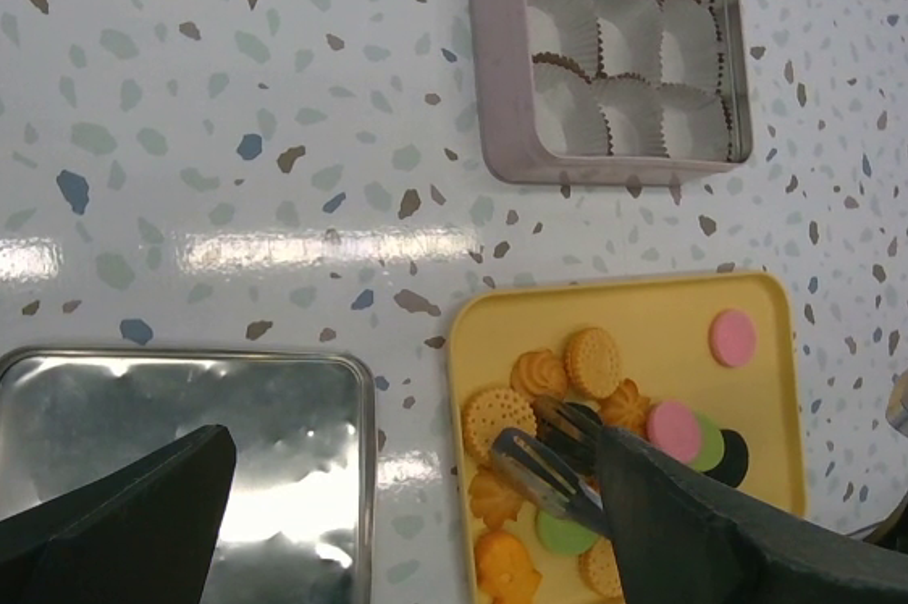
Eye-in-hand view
(1) Does the end effector need a leftward or rightward shift to align with the cookies? Reply in plain English.
Solution: The lateral correction needed for the cookies is to the right.
(2) Estimate the camera's range to the cookies. Roughly is fine. Reply in plain English.
Solution: The distance from the camera to the cookies is 41 cm.
